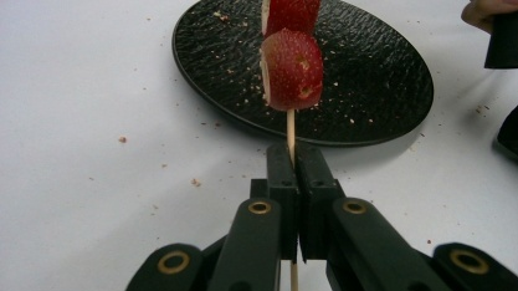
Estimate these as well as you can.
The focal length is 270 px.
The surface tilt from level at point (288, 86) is 67 deg.
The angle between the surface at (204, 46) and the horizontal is 19 deg.
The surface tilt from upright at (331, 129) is 70 deg.
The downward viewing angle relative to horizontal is 51 deg.
